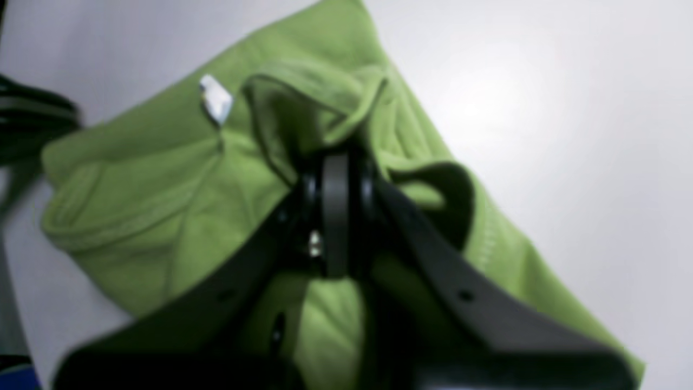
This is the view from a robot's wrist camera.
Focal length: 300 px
I'd like the distance from the camera to the spot at (605,283).
Answer: Approximately 11 cm
I'd like the distance from the camera to the spot at (581,135).
Answer: Approximately 11 cm
I'd like the distance from the camera to the spot at (669,155).
Answer: Approximately 11 cm
I'd like the distance from the camera to the spot at (675,88).
Answer: Approximately 11 cm
I'd like the distance from the camera to the spot at (466,155).
Answer: Approximately 12 cm
